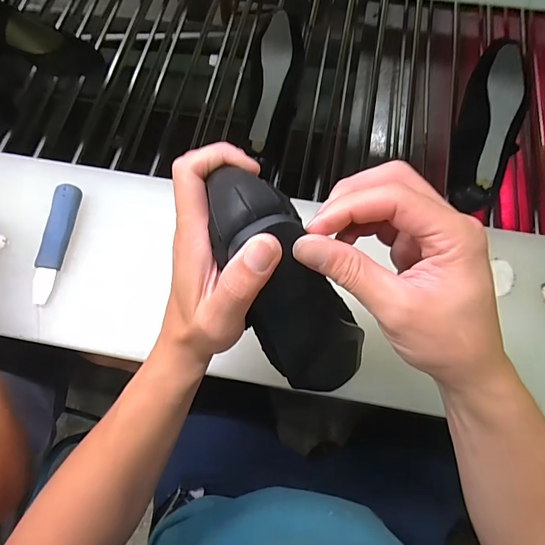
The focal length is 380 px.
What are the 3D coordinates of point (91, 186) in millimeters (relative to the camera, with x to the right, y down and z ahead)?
(-245, -117, 516)

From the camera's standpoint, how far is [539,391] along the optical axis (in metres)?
0.43

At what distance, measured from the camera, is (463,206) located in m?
0.54

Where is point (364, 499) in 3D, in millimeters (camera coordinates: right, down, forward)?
(151, 372, 616)

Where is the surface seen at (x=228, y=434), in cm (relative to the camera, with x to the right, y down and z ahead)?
(-6.3, 22.8, 53.2)

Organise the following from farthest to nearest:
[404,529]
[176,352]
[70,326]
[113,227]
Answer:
[404,529] > [113,227] > [70,326] > [176,352]

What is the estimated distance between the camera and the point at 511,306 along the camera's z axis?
0.45 m

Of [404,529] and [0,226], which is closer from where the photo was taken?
[0,226]

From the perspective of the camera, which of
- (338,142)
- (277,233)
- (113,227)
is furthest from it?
(338,142)

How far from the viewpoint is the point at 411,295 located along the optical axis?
206mm

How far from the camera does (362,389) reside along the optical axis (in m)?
0.42

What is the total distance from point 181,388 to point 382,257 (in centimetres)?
18.0

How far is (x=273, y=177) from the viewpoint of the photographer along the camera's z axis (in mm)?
584

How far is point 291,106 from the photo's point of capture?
0.59 m

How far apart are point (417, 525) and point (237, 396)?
350 millimetres

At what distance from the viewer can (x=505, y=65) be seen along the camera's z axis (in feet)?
1.80

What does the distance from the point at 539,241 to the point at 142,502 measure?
514 millimetres

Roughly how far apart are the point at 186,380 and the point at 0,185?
0.42m

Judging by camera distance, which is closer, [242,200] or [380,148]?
[242,200]

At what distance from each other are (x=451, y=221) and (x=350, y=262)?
57mm

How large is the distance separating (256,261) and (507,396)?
0.544 feet

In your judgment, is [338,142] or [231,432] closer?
[231,432]

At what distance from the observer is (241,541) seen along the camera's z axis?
14.51 inches
